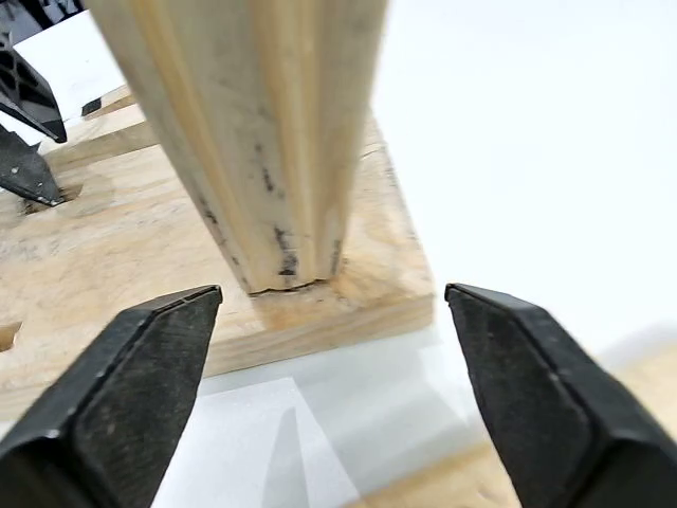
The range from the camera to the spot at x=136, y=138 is 0.203 m.
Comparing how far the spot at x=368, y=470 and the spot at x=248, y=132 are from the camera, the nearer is the spot at x=248, y=132.
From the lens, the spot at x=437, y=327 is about 0.124 m away.
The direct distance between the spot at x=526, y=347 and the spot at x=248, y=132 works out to 0.068 m.
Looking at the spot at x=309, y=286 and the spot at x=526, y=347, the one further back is the spot at x=309, y=286.
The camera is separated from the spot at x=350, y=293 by 0.115 m.
